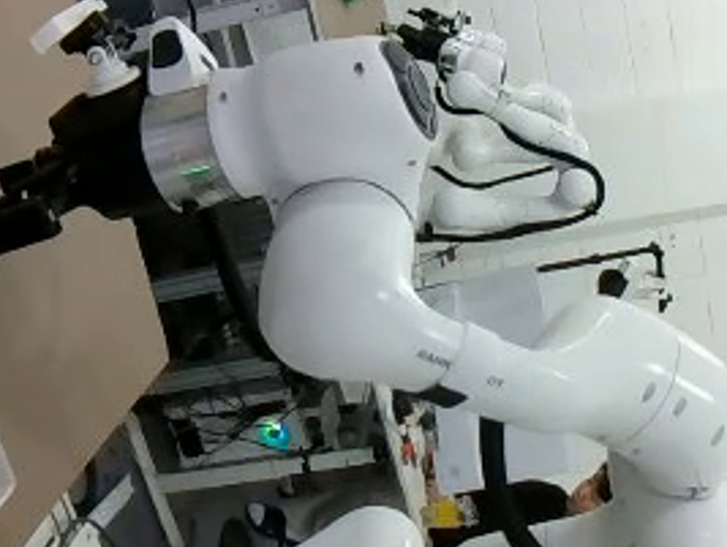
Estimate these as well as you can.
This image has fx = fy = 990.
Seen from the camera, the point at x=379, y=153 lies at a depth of 61 cm.
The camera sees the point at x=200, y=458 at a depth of 308 cm.
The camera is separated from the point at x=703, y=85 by 372 cm.
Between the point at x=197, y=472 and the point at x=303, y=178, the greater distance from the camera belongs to the point at x=197, y=472.
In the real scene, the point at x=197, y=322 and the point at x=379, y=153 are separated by 242 cm, point to point.
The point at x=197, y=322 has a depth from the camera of 296 cm.
